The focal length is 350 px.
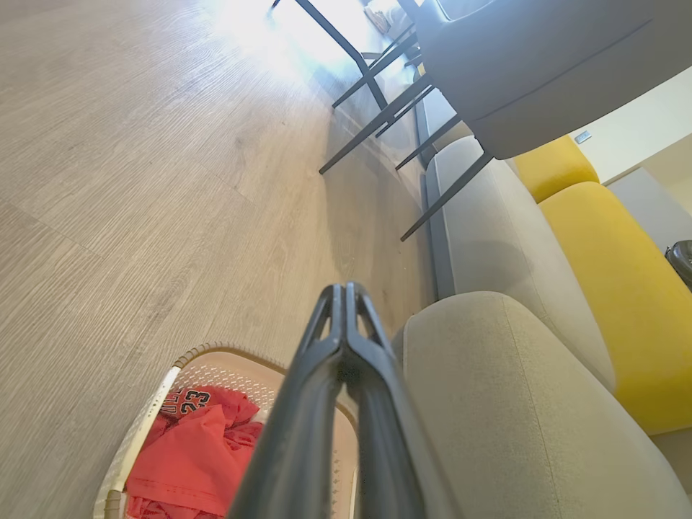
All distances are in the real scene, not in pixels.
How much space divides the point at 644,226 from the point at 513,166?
704mm

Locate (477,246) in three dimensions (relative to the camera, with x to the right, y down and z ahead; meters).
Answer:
(0.419, -0.043, 1.115)

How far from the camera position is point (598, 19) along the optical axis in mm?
694

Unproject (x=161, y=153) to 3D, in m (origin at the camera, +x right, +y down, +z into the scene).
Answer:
(-0.360, -0.207, 0.684)

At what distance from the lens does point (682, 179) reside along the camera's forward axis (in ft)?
6.425

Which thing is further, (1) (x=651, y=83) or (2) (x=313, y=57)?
(2) (x=313, y=57)

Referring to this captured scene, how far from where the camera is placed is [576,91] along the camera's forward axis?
2.663 feet

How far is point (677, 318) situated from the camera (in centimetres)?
113.4

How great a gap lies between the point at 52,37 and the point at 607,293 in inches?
69.87

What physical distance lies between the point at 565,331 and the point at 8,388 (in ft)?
3.469

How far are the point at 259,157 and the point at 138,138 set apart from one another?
0.292 metres

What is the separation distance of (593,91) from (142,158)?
100.7 centimetres

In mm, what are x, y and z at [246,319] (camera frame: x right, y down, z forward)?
(-176, 106, 633)

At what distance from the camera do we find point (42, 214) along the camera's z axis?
1.577ft

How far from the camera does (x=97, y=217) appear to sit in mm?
536

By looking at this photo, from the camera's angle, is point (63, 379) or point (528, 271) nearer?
point (63, 379)

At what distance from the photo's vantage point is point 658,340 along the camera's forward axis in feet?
3.673

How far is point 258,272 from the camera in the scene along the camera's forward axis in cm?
70.8

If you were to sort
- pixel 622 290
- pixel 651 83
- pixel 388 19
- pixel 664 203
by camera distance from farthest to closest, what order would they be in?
pixel 388 19
pixel 664 203
pixel 622 290
pixel 651 83

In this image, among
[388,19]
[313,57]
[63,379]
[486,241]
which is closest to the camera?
[63,379]

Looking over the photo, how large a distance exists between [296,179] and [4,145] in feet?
1.948

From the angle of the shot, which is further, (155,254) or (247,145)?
(247,145)

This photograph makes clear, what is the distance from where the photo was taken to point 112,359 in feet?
1.502
